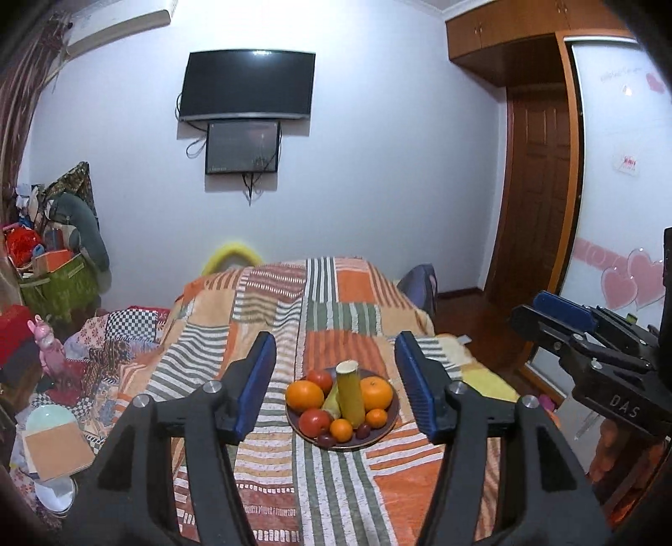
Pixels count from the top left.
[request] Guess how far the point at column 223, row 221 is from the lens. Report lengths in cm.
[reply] I'd say 133.4cm.
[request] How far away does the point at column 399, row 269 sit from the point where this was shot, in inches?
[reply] 72.6in from the camera.
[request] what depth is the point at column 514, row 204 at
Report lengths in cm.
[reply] That's 174.8cm.
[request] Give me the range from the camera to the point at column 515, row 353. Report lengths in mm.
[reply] It's 1426mm away.
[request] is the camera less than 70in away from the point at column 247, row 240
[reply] Yes
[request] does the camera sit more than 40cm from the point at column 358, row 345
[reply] Yes
